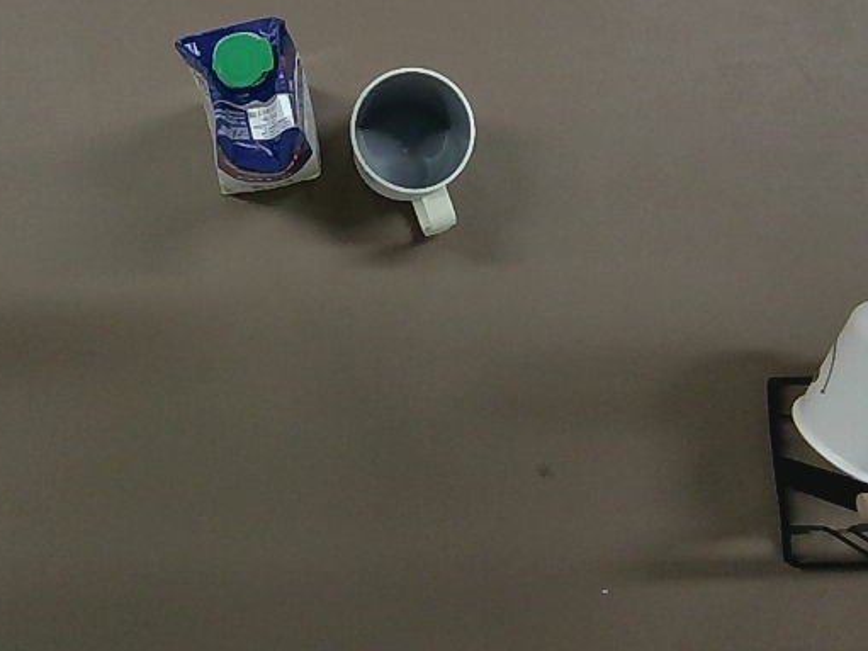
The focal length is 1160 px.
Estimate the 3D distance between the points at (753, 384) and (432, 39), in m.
0.343
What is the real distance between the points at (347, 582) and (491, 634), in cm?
10.7
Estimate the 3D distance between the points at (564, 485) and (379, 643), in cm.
17.2
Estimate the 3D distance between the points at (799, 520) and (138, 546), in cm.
46.8
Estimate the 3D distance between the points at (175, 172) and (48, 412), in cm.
19.6
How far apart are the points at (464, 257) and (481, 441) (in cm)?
13.2
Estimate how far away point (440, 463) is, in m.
0.836
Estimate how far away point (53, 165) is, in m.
0.855
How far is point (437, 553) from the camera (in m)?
0.830
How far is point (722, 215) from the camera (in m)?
0.850
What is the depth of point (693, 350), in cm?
84.4
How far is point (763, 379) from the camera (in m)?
0.841
